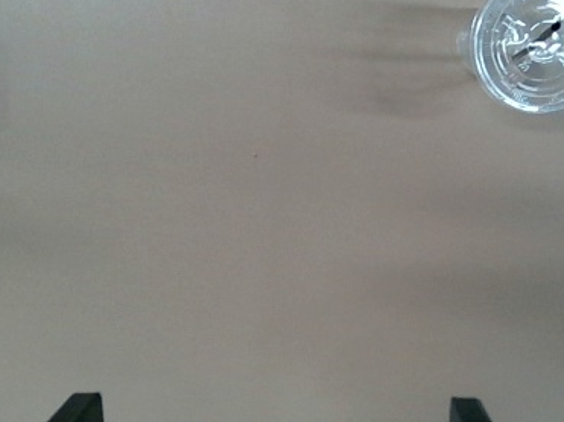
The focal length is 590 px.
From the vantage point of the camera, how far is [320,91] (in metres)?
0.553

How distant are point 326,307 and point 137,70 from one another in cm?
29.8

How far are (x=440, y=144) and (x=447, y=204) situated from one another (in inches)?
2.37

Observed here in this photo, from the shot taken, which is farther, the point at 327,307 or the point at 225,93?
the point at 327,307

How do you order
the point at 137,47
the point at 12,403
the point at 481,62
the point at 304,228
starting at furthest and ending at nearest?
the point at 12,403 > the point at 304,228 > the point at 137,47 > the point at 481,62

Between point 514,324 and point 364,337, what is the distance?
158 millimetres

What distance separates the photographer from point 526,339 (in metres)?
0.607

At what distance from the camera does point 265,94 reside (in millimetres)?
557

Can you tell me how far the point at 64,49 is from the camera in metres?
0.557

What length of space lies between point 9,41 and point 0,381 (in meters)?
0.358

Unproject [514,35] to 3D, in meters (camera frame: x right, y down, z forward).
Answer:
(0.161, -0.122, 0.394)

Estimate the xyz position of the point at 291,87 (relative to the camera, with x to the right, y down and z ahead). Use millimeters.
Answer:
(9, -117, 554)

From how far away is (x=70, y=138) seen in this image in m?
0.579

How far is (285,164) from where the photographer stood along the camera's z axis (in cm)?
57.3

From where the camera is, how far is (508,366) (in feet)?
2.020

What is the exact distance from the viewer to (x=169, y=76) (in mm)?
557

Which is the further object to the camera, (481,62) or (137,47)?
(137,47)

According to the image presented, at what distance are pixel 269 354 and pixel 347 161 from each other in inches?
8.71

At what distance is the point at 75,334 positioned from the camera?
634mm

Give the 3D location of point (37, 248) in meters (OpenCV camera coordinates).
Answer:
(-0.246, 0.037, 0.611)

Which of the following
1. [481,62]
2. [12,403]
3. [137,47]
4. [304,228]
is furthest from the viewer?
[12,403]

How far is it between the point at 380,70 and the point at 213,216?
0.216 m

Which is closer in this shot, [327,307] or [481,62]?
[481,62]
